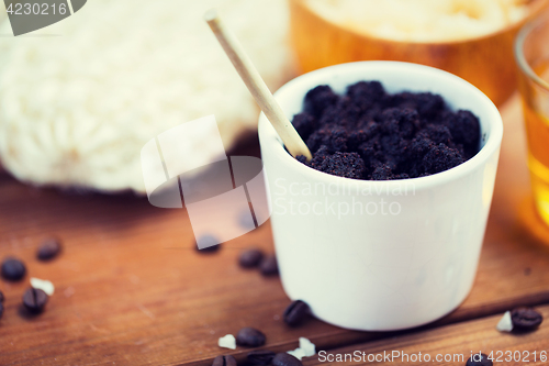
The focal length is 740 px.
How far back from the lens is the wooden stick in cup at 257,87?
21.7 cm.
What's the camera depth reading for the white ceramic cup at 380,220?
21.4 cm.
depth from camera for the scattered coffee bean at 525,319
24.0 cm.
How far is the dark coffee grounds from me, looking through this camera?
24.1 cm.
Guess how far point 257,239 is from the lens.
28.8 cm.
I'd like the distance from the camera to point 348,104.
25.1 cm.
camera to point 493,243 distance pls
27.3 cm.
